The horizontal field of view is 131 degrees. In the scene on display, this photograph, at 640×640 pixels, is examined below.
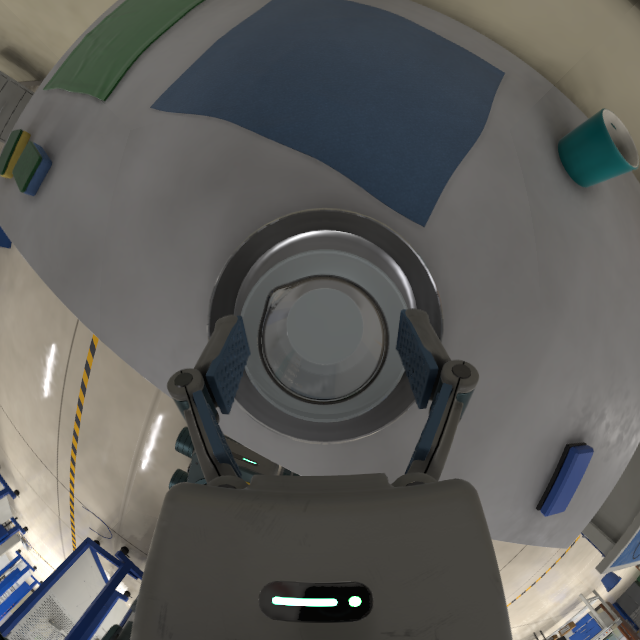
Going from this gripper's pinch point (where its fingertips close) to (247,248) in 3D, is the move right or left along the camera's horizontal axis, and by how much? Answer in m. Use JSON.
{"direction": "left", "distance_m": 0.055}

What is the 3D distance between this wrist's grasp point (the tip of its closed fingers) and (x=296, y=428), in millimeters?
109

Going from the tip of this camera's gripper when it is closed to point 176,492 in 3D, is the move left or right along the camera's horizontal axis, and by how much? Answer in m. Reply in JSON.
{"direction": "left", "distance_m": 0.032}

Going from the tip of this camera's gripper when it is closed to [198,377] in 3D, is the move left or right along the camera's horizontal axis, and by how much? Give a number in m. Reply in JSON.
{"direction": "left", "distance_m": 0.047}

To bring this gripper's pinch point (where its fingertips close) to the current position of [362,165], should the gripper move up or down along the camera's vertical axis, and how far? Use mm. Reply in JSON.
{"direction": "up", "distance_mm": 157}

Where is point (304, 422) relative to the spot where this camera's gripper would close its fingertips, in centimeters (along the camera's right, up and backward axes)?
(-1.4, -7.6, -8.9)

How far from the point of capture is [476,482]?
256mm

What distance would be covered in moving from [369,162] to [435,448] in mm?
252

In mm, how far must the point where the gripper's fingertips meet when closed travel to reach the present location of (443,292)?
162

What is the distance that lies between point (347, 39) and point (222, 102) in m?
0.180

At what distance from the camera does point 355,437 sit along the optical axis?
194 millimetres

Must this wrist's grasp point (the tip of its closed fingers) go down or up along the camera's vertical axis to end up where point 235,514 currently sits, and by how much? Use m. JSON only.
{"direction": "down", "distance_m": 0.029}

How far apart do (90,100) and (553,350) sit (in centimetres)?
74.2

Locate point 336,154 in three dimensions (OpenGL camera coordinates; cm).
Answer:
(1.6, 15.9, -23.8)

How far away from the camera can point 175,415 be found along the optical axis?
1054 mm

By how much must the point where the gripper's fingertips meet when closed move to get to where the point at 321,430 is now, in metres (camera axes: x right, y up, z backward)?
(0.000, -0.079, -0.078)

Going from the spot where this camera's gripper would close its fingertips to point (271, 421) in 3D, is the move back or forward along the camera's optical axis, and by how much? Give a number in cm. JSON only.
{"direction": "forward", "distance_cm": 6.9}

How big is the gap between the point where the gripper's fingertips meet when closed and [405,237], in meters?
0.157

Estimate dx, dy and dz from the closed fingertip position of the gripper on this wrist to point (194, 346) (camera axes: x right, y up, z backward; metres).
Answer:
(-0.123, -0.016, -0.118)

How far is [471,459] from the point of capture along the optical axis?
0.254 meters
